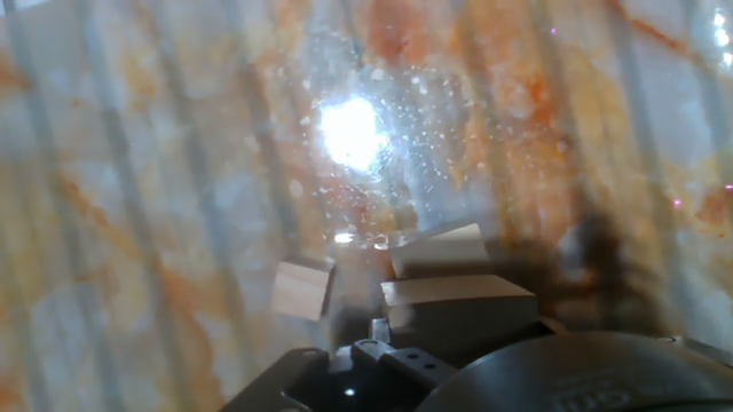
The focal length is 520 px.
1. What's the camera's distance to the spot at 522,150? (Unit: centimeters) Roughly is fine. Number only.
32
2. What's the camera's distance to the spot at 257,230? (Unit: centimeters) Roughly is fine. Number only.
33
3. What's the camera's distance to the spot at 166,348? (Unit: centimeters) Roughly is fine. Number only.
33
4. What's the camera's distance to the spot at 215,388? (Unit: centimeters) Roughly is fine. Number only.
33
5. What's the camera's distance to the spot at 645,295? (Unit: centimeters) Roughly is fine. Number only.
32
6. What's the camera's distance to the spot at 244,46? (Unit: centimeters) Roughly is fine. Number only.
32
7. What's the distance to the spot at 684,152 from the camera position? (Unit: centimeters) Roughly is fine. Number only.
32
